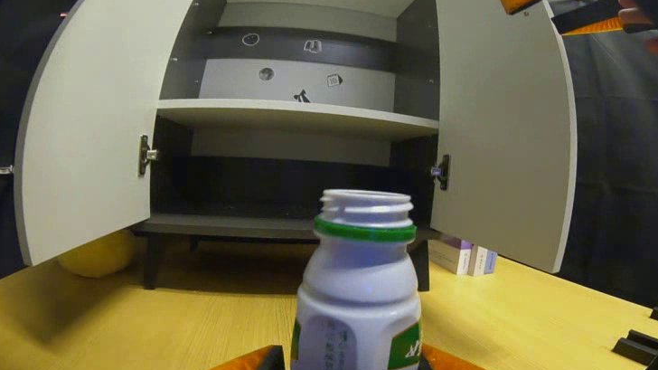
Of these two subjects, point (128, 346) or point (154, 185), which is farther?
point (154, 185)

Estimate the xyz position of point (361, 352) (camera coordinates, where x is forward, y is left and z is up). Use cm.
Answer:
(8.4, -1.1, -6.6)

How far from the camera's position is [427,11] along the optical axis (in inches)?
20.71

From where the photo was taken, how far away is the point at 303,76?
69.1 centimetres

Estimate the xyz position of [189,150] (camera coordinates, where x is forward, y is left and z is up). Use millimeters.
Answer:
(612, 323, 96)

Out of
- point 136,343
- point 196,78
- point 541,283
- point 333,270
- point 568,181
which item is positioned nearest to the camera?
point 333,270

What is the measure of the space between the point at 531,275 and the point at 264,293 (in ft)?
1.979

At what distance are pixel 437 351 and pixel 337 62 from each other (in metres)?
0.749

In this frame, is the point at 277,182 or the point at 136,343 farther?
the point at 277,182

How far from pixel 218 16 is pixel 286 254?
0.735 m

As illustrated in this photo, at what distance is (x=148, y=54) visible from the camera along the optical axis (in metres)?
0.312

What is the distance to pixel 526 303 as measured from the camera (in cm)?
39.0

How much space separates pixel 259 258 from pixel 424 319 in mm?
389

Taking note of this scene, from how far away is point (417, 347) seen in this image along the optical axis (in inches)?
3.75

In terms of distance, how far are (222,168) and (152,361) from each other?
50.1 cm

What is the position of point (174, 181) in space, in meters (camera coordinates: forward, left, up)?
(0.527, 0.311, 0.015)

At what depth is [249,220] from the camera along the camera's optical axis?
0.455 meters

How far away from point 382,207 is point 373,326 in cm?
4.6

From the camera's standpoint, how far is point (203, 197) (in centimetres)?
63.5

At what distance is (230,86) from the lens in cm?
66.1

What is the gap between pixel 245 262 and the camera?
0.573 m

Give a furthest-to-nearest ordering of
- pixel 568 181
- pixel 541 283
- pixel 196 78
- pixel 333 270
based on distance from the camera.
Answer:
pixel 196 78 → pixel 541 283 → pixel 568 181 → pixel 333 270
